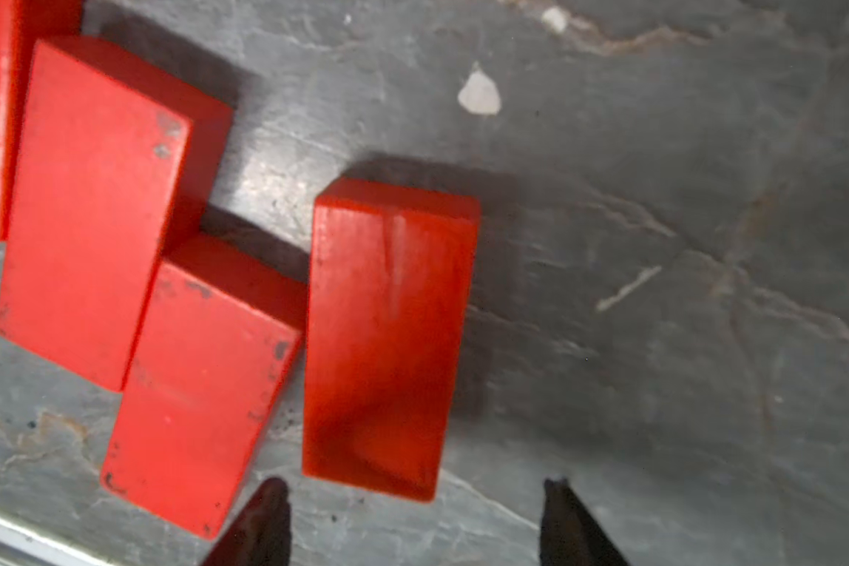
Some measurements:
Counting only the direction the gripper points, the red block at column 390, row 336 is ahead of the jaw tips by 10 mm.
